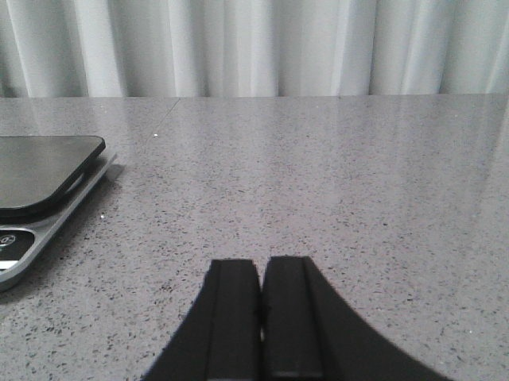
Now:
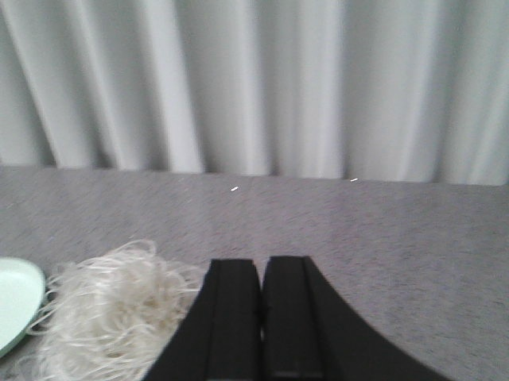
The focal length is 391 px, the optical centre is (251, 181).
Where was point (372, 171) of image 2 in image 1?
[306, 89]
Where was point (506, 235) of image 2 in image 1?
[440, 117]
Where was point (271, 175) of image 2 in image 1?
[201, 95]
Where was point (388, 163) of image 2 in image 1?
[321, 77]
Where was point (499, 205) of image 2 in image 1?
[431, 103]
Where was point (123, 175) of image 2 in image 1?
[31, 101]
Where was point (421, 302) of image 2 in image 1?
[359, 157]
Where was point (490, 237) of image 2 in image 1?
[425, 119]
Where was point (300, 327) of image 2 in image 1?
on the gripper
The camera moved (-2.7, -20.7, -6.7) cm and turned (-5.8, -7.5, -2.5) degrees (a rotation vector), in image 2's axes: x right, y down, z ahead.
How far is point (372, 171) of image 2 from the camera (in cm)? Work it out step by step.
Match in image 1: (306, 89)
Lens distortion: small
Without the rotation = (306, 89) rotated by (5.8, 7.5, 2.5) degrees = (367, 46)
Parallax in y = 46 - 171 = -125 px
Pixels from centre = 46 - 181 = -135 px
Depth = (focal length * move down - pixels from centre * move ahead) / parallax = (391 * (-20.7) - (-135) * (-6.7)) / (-125) = (-8093.7 - 904.5) / (-125) = -8998.2 / (-125) = 72.0 cm
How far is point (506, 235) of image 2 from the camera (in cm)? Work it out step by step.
Match in image 1: (440, 117)
Lens distortion: small
Without the rotation = (440, 117) rotated by (5.8, 7.5, 2.5) degrees = (517, 79)
Parallax in y = 79 - 235 = -156 px
Pixels from centre = 79 - 181 = -102 px
Depth = (focal length * move down - pixels from centre * move ahead) / parallax = (391 * (-20.7) - (-102) * (-6.7)) / (-156) = (-8093.7 - 683.4) / (-156) = -8777.1 / (-156) = 56.3 cm
